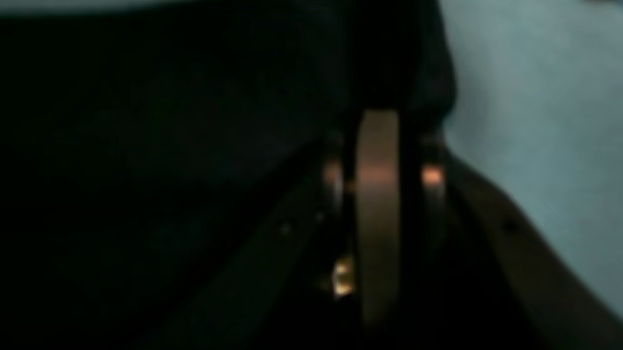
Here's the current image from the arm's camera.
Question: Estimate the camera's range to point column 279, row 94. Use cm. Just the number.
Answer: 11.1

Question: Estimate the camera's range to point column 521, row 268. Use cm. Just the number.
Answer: 7.0

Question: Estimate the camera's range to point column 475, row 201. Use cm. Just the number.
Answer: 8.6

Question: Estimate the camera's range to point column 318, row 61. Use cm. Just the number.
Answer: 11.1

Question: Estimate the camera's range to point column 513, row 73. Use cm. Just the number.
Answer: 11.7

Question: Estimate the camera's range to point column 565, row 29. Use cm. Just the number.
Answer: 11.6

